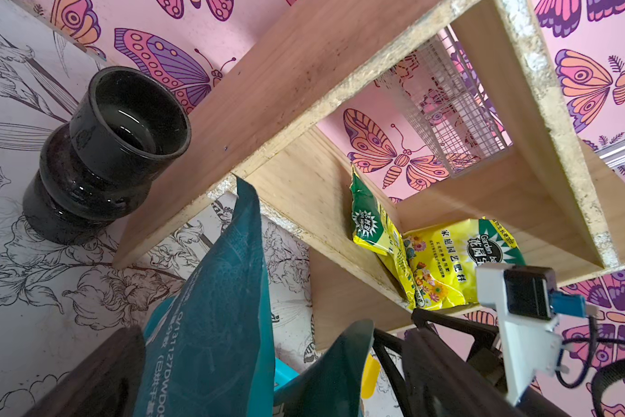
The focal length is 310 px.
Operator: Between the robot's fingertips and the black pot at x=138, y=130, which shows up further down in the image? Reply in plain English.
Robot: In the image, the robot's fingertips appear further down.
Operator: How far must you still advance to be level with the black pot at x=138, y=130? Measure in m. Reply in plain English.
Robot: Projected onto the approach axis, the distance from the fingertips to the black pot at x=138, y=130 comes to 0.241 metres.
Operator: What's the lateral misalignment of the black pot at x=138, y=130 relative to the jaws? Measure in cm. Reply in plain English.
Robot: With respect to the gripper tips, the lateral displacement of the black pot at x=138, y=130 is 14.1 centimetres left.
